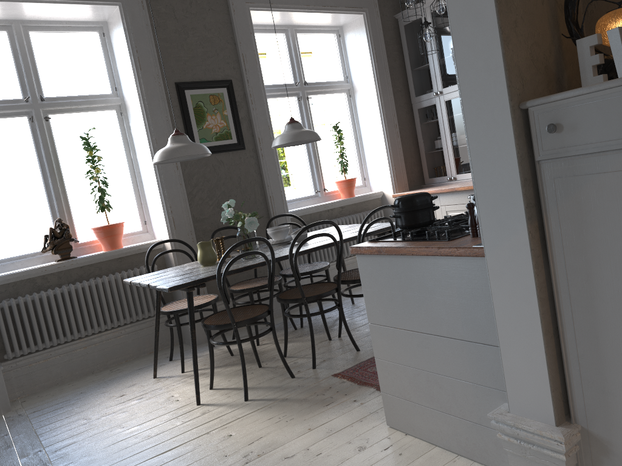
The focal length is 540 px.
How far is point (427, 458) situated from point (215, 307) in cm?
220

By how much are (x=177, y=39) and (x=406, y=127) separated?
2.63 meters

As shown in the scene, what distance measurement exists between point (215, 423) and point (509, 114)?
2.19 m

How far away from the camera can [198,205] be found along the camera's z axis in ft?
14.9

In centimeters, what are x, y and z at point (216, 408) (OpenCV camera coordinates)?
(-67, 100, 306)

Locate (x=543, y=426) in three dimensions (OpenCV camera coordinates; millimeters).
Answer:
(656, 609, 1687)

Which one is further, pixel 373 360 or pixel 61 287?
pixel 61 287

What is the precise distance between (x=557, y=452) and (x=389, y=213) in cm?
440

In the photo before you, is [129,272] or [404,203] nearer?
[404,203]

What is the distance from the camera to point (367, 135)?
598 cm

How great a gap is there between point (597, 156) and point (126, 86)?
13.0 ft

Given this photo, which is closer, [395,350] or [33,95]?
[395,350]

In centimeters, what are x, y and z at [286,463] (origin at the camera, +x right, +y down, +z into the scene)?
(-21, 99, 231)

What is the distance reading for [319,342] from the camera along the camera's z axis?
12.8 ft

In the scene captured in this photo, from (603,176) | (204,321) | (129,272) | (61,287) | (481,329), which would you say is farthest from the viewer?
(129,272)

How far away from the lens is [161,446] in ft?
8.85

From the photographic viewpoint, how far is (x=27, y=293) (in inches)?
156

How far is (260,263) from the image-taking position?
11.0 feet

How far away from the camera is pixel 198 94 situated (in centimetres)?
455

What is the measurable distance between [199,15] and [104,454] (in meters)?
3.50

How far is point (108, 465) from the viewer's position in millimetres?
2599

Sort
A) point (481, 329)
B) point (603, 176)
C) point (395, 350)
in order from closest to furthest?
point (603, 176) < point (481, 329) < point (395, 350)

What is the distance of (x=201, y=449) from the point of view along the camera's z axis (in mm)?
2591
